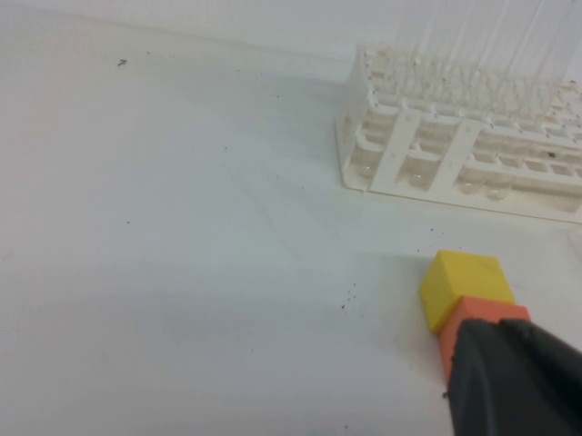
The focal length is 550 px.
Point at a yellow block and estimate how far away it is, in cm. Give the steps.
Position in the image: (457, 274)
Edges: (422, 298), (500, 267)
Size in the image = √((500 - 422)² + (298 - 267)²) = 84 px
True size ≈ 4.3 cm
Distance = focal length · true size / size in the image = 550 · 4.3 / 84 = 28.2 cm
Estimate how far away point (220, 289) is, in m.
0.295
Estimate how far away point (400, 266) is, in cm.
33.0
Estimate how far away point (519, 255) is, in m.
0.353
